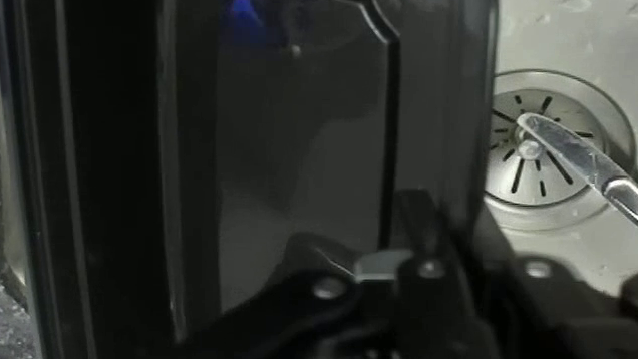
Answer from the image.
[request] Estimate how far from the lens the point at (451, 306) is.
[reply] ~11.3 centimetres
[request] Order the point at (550, 138) and the point at (475, 294) by distance to the camera: which is closest?
[reply] The point at (475, 294)
[request] Is it more than 60 centimetres from the camera to the point at (535, 138)? True or false?
[reply] False
[request] From the point at (550, 138), how far is the point at (603, 298)?
[reply] ~31.7 centimetres
[request] Tell me the distance from the camera to the point at (603, 298).
[reply] ~12.4 centimetres
[request] What's the as-the-crow-flies distance from the point at (451, 306) to the point at (514, 60)?
[reply] ~31.7 centimetres
[request] What's the camera's distance to the point at (514, 60)?
[reply] ~40.6 centimetres
